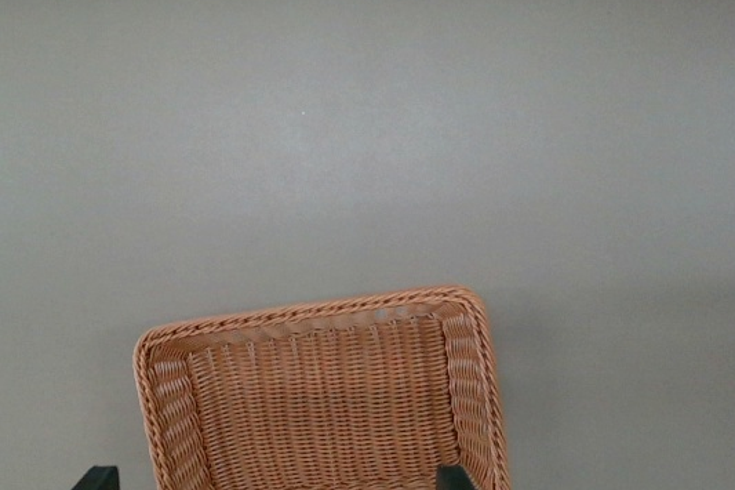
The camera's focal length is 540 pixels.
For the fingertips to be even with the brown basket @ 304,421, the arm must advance 16 inches.
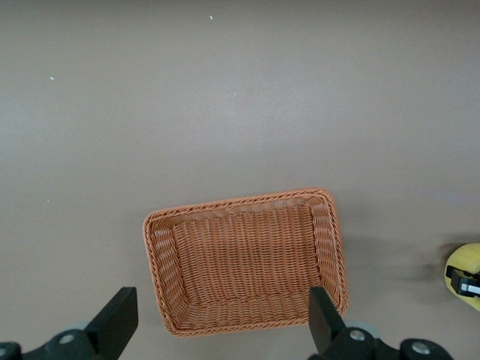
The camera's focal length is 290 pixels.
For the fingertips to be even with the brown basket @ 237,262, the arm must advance 16 inches.
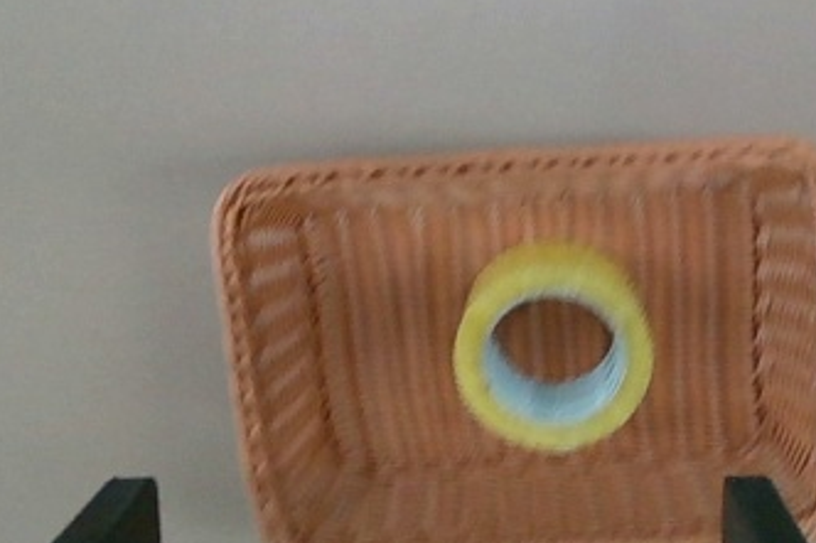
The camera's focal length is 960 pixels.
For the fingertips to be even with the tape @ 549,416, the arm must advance 15 inches.
